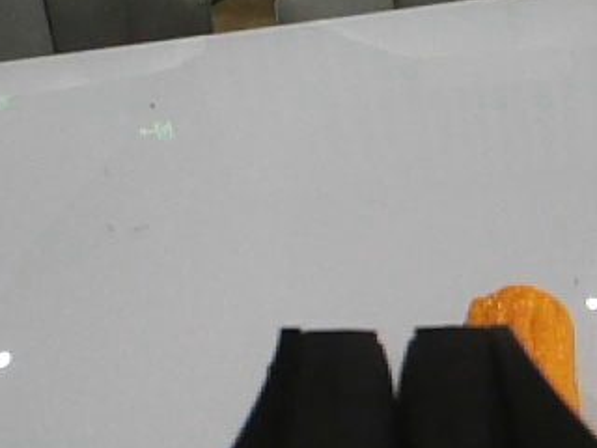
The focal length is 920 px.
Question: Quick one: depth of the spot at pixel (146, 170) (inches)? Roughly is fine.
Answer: 26 inches, roughly.

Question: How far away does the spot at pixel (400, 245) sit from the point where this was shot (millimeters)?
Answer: 504 millimeters or so.

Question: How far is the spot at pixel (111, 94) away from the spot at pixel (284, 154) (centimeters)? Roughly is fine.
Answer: They're about 25 centimeters apart.

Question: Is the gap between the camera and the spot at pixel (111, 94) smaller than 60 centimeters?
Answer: No.

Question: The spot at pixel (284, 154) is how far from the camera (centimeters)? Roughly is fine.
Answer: I'd say 64 centimeters.

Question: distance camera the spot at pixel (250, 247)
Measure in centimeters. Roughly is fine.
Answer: 54 centimeters.

